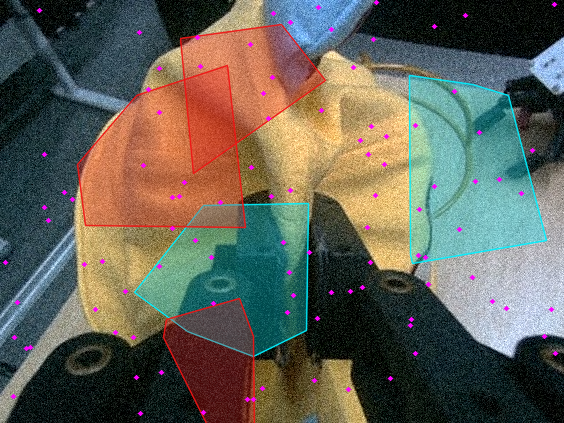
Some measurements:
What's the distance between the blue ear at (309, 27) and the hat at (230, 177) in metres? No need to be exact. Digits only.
0.06

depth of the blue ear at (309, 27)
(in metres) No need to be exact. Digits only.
0.09

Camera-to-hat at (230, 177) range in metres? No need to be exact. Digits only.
0.13

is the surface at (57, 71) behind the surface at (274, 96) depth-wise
Yes.

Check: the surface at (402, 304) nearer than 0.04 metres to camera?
No.

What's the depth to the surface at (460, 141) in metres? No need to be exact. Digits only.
0.55

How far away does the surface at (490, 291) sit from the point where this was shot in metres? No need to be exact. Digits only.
0.43

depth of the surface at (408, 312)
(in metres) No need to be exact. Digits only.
0.07

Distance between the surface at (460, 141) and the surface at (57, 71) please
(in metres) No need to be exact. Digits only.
1.63

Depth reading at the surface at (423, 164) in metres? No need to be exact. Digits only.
0.15

